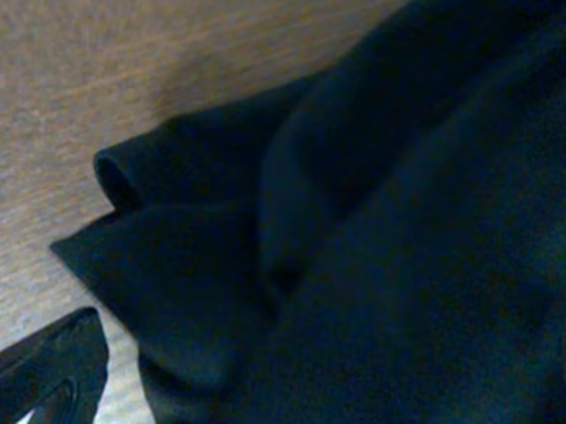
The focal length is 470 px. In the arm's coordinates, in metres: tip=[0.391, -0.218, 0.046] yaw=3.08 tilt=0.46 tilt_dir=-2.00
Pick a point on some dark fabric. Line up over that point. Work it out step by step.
Dark fabric: pixel (530, 162)
Spot straight below the gripper: (308, 274)
Offset right in the image ≈ 0.071 m
Offset up in the image ≈ 0.033 m
Image right, in the arm's axes = (cos(yaw), sin(yaw)) = (cos(3.08), sin(3.08)) = (-0.998, 0.062)
Image up, in the arm's axes = (-sin(yaw), cos(yaw)) = (-0.062, -0.998)
Move = offset right * image right + offset up * image up = 0.071 * (-0.998, 0.062) + 0.033 * (-0.062, -0.998) = (-0.073, -0.029) m
New position = tip + move = (0.391, -0.218) + (-0.073, -0.029) = (0.318, -0.247) m
Distance to move = sqrt((-0.073)^2 + (-0.029)^2) = 0.079 m
Lined up to begin with (within 0.02 m)? 0.079 >= 0.02, so no
